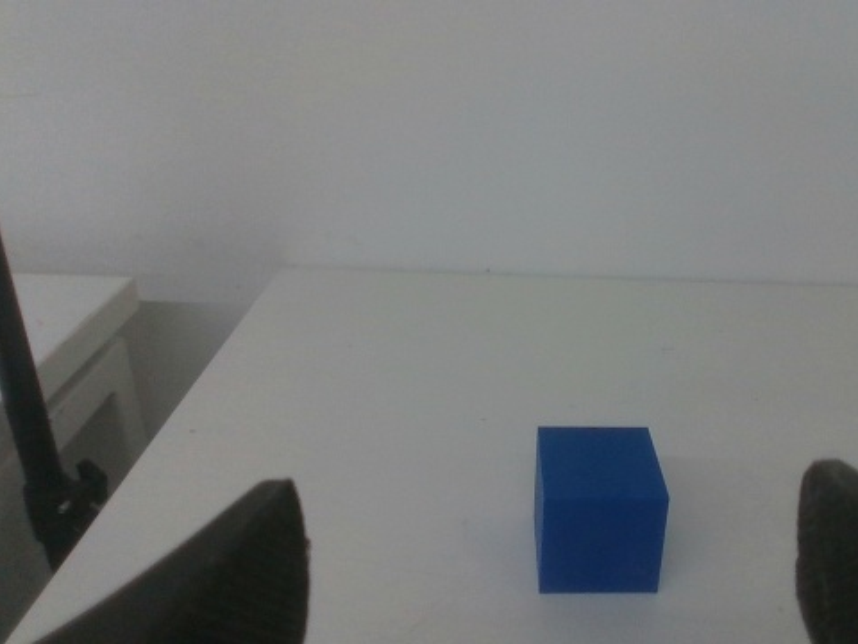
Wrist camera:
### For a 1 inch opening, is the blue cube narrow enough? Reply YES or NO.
NO

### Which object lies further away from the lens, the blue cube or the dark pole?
The dark pole

